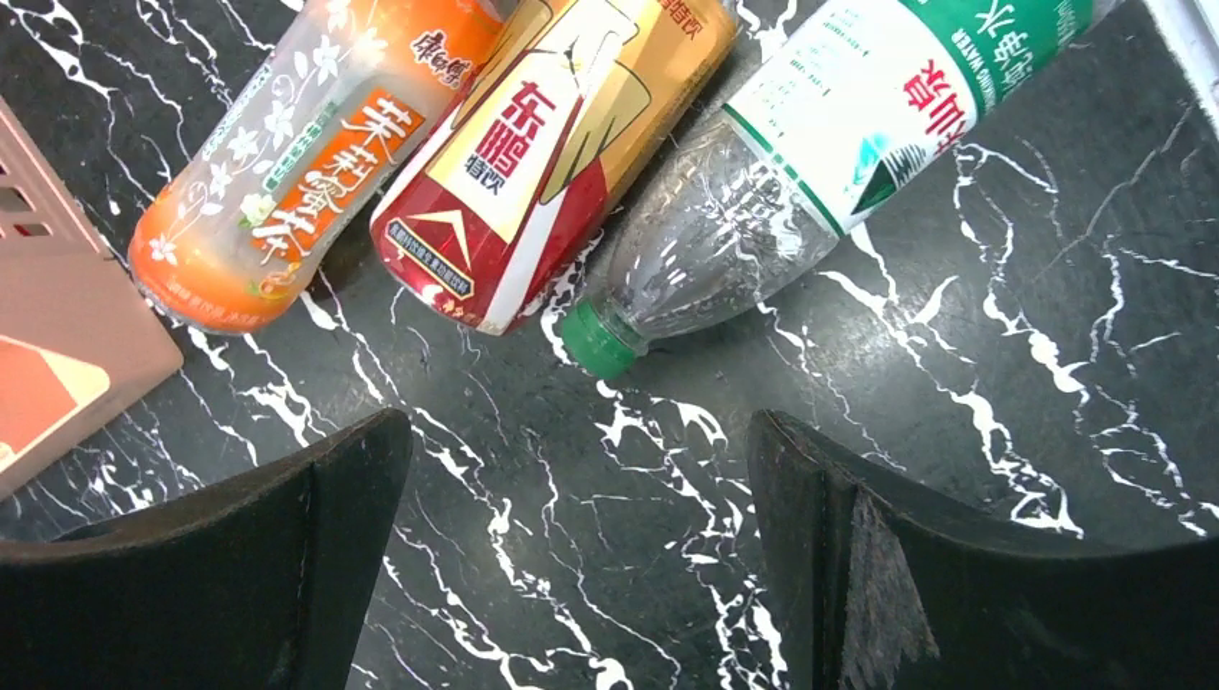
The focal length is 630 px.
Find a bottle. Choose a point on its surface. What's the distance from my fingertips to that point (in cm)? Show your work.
Where the fingertips would meet: pixel (575, 423), depth ≈ 14.9 cm
Bottle: pixel (890, 71), depth ≈ 17.7 cm
Ahead = object depth − fingertip depth = 17.7 − 14.9 = 2.8 cm
Right of the fingertips ≈ 8.9 cm
Down from the fingertips ≈ -9.8 cm
Total distance = √(ahead² + right² + down²) = √(2.8² + 8.9² + (-9.8)²) = 13.5 cm
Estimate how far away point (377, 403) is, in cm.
31.3
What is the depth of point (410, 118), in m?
0.228
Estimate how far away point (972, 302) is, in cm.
24.7
